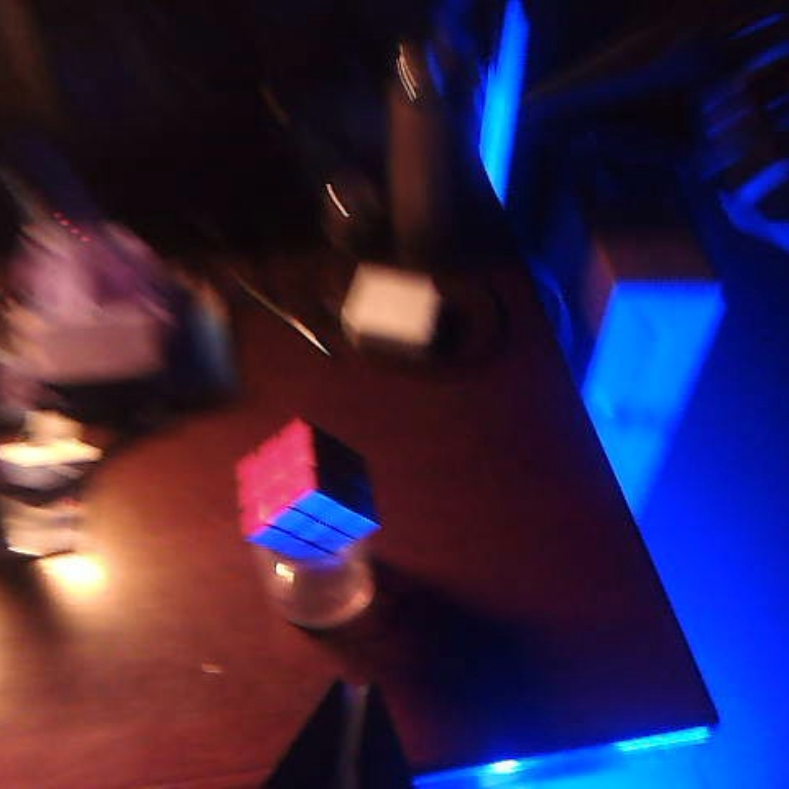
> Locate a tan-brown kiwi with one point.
There isn't a tan-brown kiwi in this view.
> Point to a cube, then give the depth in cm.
(308, 489), 43 cm
